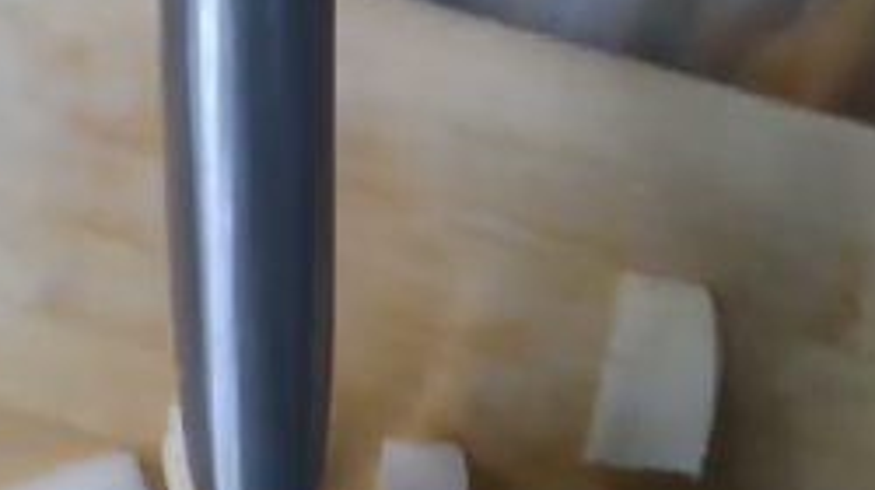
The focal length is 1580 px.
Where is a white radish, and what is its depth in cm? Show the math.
Pixel: (666, 362)
Edge pixels: (605, 366), (715, 389)
Size in pixels = sqrt((715 - 605)^2 + (389 - 366)^2) = 112 px
Physical size: about 1.9 cm
Distance = focal length * physical size / size in pixels = 1580 * 1.9 / 112 = 26.8 cm
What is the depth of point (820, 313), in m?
0.290
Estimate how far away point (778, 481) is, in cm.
29.7
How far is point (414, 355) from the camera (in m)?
0.304
